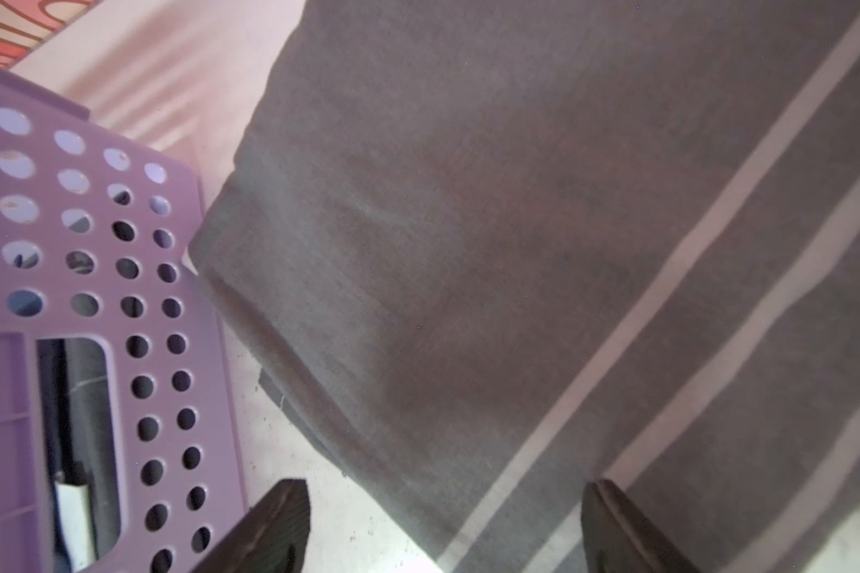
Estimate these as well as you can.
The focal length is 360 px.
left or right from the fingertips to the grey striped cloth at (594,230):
right
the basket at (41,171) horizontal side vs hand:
left
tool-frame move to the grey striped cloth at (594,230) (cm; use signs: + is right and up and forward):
(4.0, 5.5, 4.2)
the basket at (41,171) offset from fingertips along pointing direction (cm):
6.4
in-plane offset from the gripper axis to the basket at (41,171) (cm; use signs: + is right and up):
(-14.1, 6.8)
